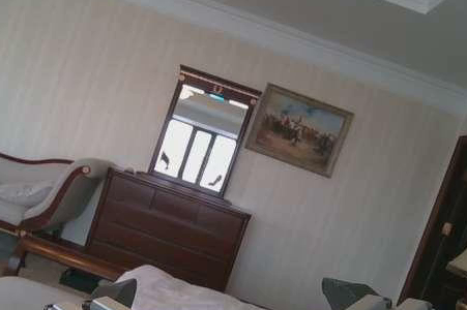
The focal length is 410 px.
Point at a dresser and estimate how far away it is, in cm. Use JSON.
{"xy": [159, 223], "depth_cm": 314.8}
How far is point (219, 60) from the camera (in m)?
3.550
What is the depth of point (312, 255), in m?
3.626
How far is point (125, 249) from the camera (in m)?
3.155
